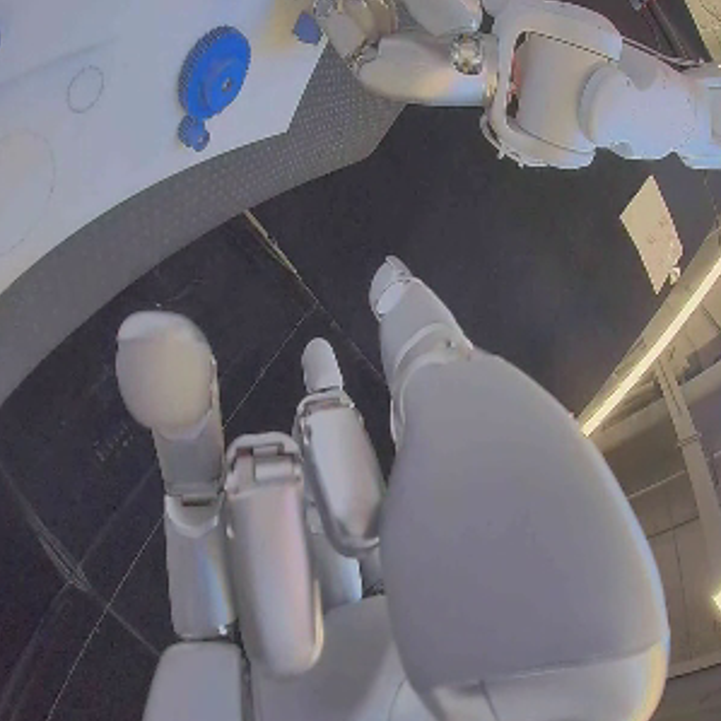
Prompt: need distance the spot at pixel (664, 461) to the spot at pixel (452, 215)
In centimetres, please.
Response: ~243.6 cm

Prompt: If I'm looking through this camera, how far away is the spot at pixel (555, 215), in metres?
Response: ~0.877 m

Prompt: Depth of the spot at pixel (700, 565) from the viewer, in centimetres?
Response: ~138.6 cm

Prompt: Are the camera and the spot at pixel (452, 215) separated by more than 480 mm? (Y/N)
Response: Y

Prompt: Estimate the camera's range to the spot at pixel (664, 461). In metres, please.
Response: ~1.756 m

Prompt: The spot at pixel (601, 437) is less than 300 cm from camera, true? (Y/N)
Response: Y

